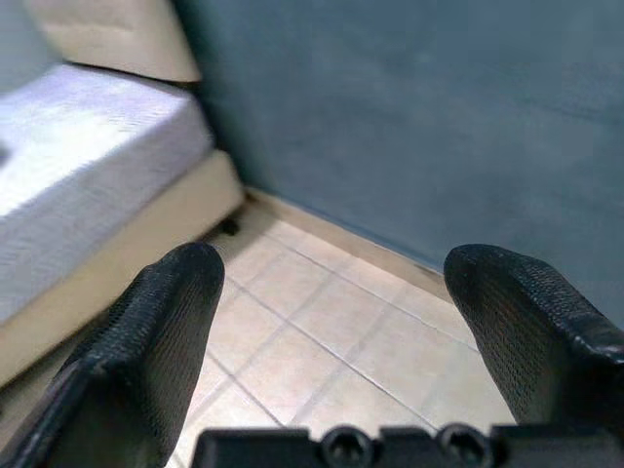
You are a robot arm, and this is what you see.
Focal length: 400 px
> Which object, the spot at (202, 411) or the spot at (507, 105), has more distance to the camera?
the spot at (202, 411)
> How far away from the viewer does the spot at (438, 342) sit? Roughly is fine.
about 33 inches
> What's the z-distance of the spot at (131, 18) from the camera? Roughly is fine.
about 35 inches
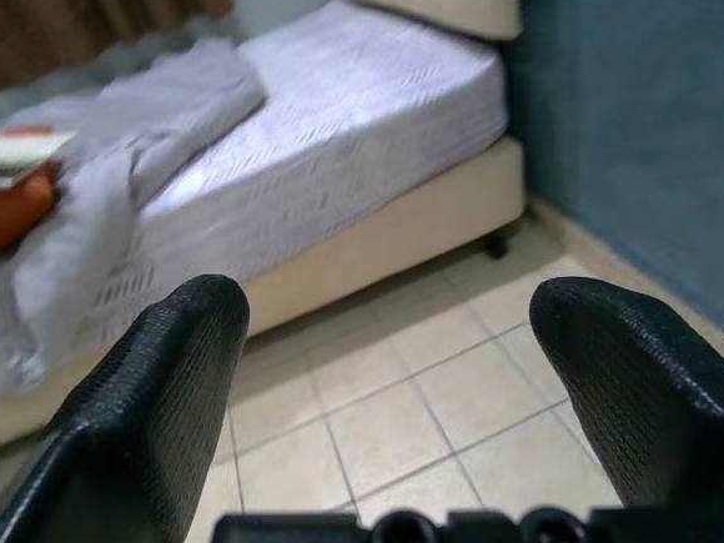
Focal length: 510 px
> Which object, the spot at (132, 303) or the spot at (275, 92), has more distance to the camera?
the spot at (275, 92)
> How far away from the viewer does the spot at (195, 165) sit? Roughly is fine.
about 35 inches
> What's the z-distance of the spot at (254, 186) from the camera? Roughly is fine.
about 34 inches
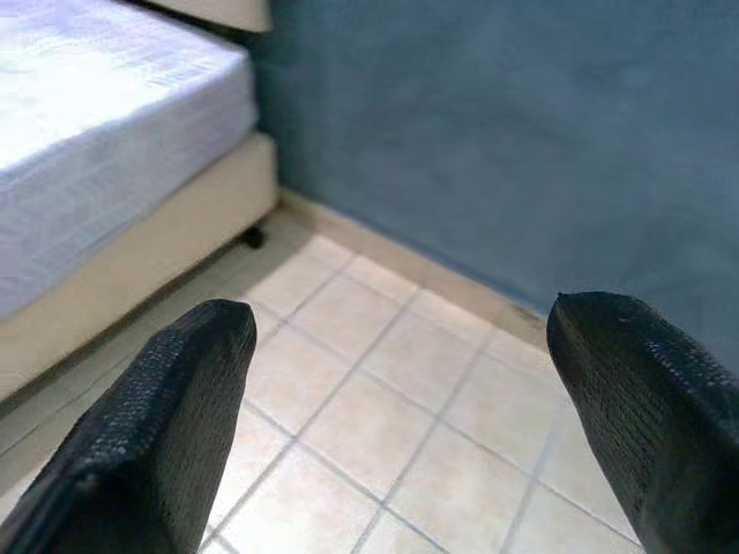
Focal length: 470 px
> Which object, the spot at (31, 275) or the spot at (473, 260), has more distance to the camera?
the spot at (473, 260)
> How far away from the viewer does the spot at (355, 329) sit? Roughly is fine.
about 38 inches
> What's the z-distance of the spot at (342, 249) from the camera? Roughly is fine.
about 44 inches
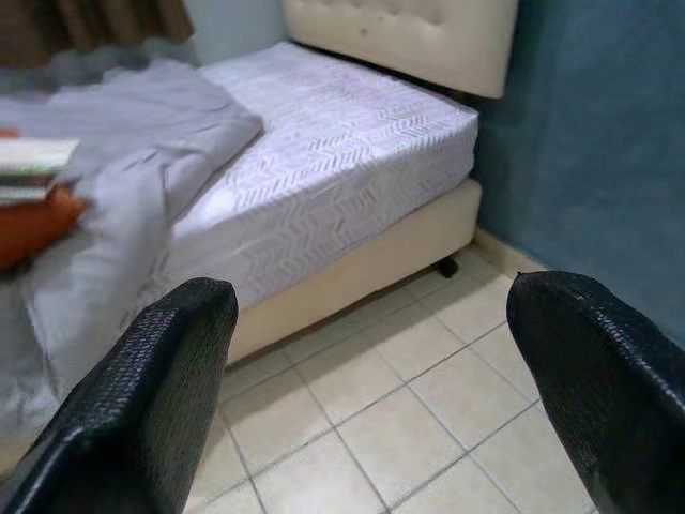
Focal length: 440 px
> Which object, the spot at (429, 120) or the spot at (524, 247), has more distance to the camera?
the spot at (524, 247)
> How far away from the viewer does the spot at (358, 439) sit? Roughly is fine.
about 34 inches
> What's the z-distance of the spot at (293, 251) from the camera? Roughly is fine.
about 33 inches
